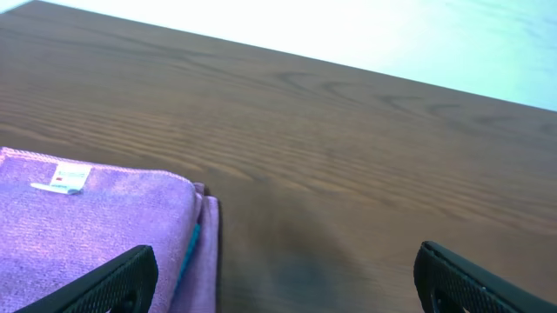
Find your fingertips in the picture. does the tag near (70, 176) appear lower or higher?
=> higher
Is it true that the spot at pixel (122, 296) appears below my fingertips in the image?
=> yes
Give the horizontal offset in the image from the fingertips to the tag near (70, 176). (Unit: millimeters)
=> left by 153 millimeters
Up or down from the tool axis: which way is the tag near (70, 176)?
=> down
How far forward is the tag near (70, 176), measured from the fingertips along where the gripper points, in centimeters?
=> about 10.7 centimeters
